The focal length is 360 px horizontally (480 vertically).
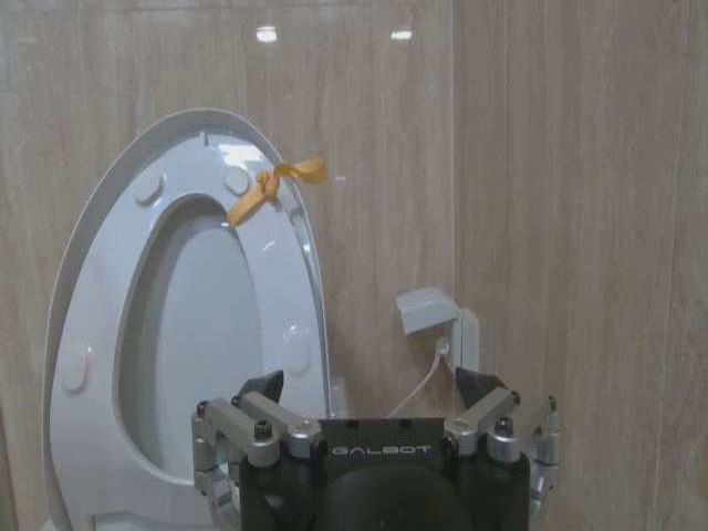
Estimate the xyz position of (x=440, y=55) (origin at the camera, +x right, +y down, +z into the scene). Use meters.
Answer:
(0.174, -0.337, 0.735)

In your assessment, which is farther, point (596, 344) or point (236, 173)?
point (236, 173)

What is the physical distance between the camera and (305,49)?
2.385ft

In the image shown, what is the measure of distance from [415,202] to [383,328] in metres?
0.207

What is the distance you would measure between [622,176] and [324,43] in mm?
588

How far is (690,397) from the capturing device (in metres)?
0.253

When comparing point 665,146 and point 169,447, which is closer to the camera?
point 665,146

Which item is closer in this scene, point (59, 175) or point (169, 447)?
point (169, 447)

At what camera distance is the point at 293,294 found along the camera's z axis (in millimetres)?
449

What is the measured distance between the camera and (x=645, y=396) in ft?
0.951

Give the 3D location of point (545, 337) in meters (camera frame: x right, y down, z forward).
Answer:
(0.227, 0.059, 0.427)

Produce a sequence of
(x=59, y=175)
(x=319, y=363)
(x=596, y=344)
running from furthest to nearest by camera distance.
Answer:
(x=59, y=175), (x=319, y=363), (x=596, y=344)

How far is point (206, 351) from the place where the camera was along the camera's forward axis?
1.700 ft

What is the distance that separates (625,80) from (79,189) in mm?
882

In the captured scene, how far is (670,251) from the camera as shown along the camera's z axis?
0.879 ft

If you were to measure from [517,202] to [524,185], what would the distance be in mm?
25

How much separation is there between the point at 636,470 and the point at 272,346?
372mm

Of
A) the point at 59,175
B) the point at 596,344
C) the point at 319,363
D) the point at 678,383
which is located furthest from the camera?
the point at 59,175

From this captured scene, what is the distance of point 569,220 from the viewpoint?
1.256 feet

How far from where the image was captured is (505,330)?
530 mm

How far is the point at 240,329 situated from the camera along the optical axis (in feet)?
1.680

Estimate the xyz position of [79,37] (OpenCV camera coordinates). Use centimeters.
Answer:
(-54.9, -35.0, 69.9)

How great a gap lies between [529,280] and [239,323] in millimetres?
399
